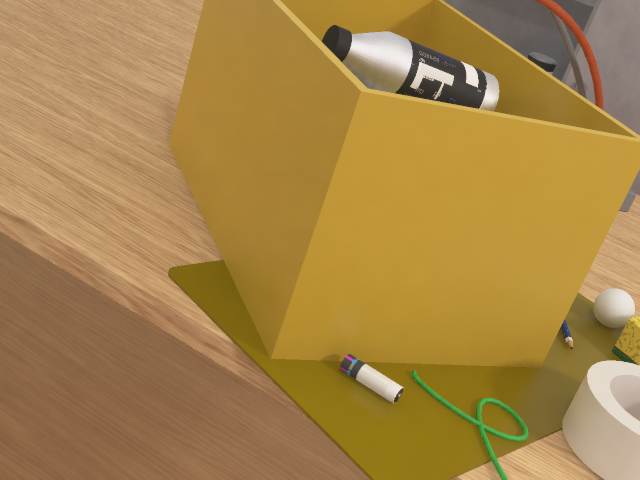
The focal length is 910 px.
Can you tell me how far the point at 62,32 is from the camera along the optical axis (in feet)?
4.010

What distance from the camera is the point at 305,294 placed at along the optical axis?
67.1 centimetres

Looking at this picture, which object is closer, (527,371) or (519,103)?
(527,371)

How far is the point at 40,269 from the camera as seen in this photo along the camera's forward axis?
2043 mm

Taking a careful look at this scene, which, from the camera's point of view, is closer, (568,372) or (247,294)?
(247,294)

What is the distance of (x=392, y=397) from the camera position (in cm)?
68.2

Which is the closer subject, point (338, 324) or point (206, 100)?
point (338, 324)

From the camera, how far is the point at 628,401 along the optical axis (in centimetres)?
75.4

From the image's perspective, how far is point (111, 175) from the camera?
890mm

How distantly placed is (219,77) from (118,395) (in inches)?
40.81

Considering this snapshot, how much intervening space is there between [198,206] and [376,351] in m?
0.255

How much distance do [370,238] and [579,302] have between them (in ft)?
1.240

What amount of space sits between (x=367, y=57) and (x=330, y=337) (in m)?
0.242

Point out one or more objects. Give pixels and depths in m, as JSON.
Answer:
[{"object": "battery", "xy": [371, 378], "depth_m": 0.690}]

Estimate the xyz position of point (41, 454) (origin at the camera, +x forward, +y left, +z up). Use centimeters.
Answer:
(155.1, 47.4, -36.5)

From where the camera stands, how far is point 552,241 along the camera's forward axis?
730 mm

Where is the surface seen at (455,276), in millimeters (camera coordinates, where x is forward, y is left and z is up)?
(714, -106, -29)

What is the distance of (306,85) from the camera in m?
0.678
